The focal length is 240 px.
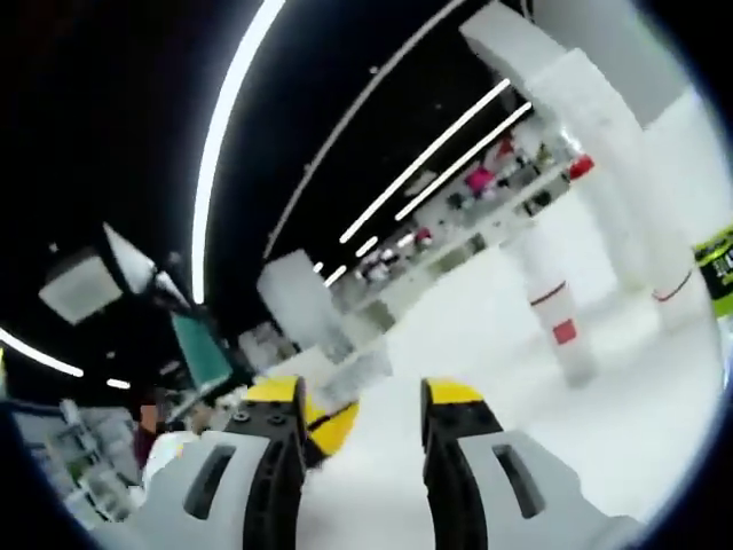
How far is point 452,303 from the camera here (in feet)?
1.963

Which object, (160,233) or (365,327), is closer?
(160,233)

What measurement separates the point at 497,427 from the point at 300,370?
2077 millimetres

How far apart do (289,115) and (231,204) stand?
1.544 meters

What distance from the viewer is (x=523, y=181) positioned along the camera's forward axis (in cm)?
336.5

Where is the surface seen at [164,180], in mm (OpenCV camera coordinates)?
(-2152, -1016, 1808)

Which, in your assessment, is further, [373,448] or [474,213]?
[474,213]

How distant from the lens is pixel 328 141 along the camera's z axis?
2674 mm

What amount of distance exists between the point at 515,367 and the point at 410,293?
282.5 cm

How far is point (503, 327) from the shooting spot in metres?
0.295

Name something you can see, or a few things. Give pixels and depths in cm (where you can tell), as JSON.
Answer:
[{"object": "blurred clear container", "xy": [357, 367]}, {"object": "red cap", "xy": [582, 167]}, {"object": "red label", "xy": [559, 328], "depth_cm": 11.7}, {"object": "green-labelled bottle", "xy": [719, 270]}, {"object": "white table", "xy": [458, 321], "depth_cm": 44.9}]

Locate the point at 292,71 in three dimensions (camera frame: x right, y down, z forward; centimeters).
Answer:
(-69.4, -196.7, 166.5)

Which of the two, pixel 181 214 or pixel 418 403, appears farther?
pixel 181 214

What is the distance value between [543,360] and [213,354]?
0.948 metres

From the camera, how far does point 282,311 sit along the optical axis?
15.845 ft

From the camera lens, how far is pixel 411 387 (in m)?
0.324

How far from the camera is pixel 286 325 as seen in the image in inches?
187.87

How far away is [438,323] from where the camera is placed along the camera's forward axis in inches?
20.70
